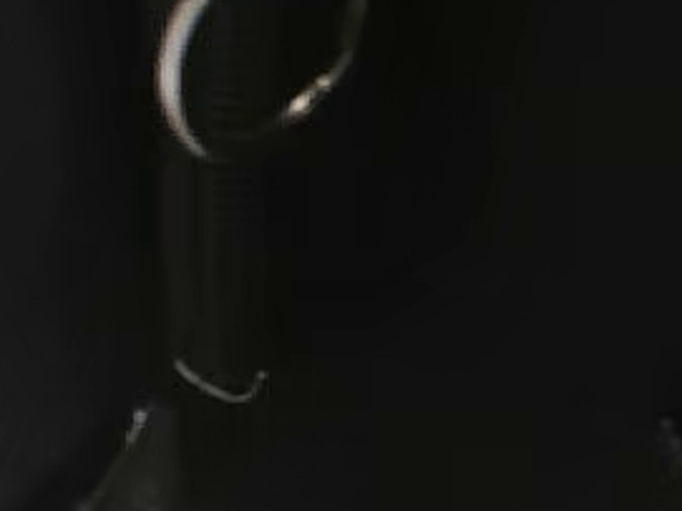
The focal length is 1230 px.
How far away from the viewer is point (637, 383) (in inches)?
4.52

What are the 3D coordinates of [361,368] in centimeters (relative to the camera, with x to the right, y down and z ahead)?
(0.2, 1.1, 11.9)

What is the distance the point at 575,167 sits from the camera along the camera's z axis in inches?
4.22

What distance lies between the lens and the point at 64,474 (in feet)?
0.34

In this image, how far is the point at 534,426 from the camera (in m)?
0.12

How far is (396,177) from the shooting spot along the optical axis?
0.11 metres

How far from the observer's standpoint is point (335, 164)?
0.366ft

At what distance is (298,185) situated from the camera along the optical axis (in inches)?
4.45

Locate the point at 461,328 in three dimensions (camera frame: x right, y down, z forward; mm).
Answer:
(11, 7, 116)

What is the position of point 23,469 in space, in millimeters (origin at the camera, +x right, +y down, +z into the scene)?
(-34, 23, 136)

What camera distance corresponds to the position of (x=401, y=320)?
0.12m

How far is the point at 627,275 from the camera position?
11.1cm
